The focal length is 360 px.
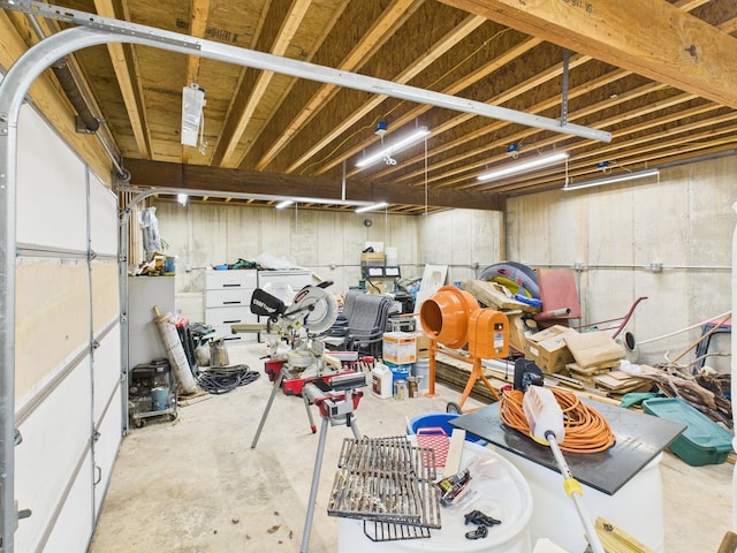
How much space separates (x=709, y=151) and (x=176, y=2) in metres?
5.77

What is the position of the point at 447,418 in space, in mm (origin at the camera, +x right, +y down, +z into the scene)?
(458, 826, 2102)

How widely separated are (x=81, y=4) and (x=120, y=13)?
20 centimetres

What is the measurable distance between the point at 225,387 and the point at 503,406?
383cm

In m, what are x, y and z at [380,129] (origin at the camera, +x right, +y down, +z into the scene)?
(0.12, -1.40, 3.45)

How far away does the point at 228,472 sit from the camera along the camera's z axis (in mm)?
2775

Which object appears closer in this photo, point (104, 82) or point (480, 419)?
point (480, 419)

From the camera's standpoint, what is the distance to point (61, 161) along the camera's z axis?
1.63 metres

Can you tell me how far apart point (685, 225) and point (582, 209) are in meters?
1.46

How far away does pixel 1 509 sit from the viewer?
0.93 m

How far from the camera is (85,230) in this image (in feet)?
6.77

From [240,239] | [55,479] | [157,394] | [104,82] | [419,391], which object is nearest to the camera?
[55,479]

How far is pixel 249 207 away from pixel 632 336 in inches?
297

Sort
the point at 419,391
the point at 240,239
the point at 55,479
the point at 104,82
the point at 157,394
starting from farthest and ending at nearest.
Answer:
the point at 240,239
the point at 419,391
the point at 157,394
the point at 104,82
the point at 55,479

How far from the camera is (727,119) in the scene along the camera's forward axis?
10.7ft

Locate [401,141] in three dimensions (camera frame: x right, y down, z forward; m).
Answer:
(0.33, -1.34, 3.59)

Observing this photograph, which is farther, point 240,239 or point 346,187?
point 240,239

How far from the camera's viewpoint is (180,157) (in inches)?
206

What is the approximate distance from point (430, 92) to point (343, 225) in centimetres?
708

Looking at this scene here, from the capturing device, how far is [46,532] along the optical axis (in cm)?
137

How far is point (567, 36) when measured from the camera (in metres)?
1.67

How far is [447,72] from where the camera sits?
2703mm

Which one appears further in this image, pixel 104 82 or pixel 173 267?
pixel 173 267
